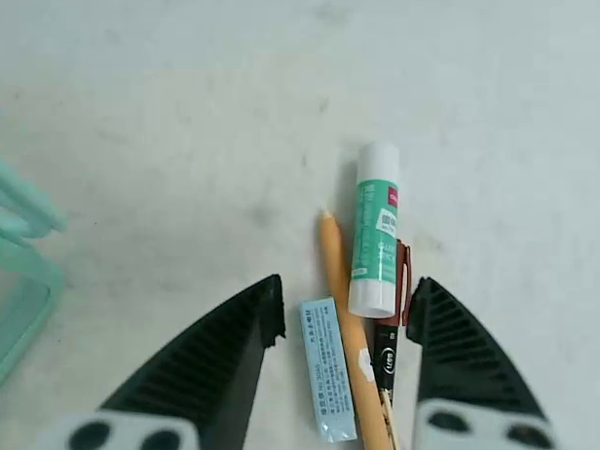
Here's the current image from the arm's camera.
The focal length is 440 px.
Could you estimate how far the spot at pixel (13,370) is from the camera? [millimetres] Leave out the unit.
210
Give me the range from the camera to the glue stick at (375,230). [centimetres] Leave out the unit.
21.4
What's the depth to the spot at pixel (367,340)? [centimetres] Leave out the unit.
21.7
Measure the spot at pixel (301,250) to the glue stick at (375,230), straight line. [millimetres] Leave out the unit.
41
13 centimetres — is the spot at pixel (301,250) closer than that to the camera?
no
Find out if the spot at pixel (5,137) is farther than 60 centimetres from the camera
no
